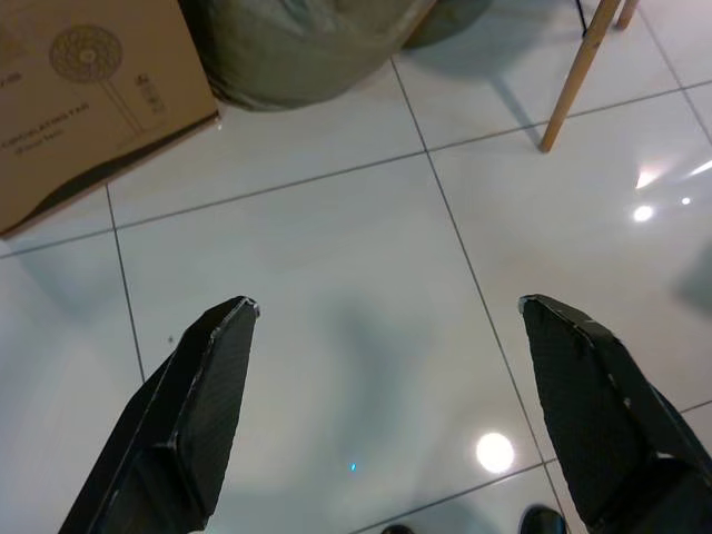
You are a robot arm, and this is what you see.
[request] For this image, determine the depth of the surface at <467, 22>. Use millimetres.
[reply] 897
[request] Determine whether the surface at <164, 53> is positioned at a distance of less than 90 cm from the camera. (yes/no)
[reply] Yes
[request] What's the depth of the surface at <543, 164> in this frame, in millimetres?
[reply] 870
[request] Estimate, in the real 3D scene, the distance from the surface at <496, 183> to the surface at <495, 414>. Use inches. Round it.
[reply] 17
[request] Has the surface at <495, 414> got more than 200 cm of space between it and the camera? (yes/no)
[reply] No
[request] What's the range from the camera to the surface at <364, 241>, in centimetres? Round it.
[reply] 82
